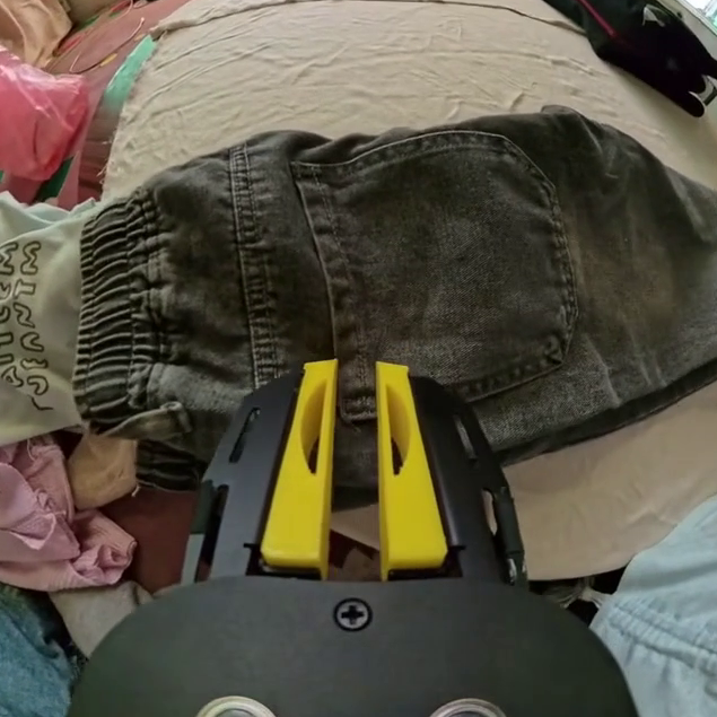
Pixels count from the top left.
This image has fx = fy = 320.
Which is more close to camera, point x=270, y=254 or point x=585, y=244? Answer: point x=270, y=254
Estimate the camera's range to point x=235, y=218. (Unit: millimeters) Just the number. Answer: 224
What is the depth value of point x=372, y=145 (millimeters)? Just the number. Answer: 249
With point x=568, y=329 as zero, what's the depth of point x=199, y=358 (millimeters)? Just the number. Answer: -44
